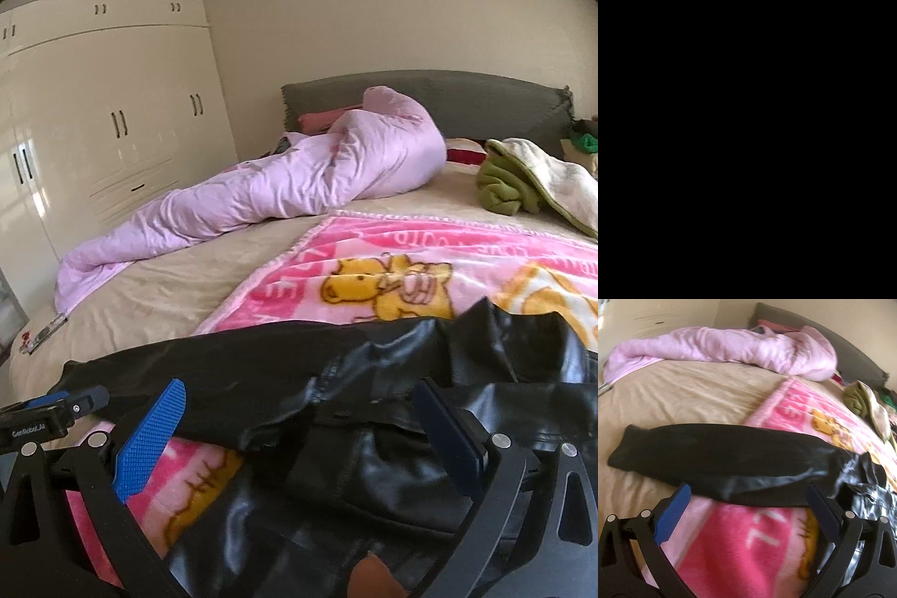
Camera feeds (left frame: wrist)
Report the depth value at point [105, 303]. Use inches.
22.7 inches
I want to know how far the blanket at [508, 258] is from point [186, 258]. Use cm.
74.3 centimeters
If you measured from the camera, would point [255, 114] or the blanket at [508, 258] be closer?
The blanket at [508, 258]
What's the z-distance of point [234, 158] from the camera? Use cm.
251.8 centimeters
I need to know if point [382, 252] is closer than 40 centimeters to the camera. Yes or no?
No
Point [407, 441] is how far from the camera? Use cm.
18.3 centimeters
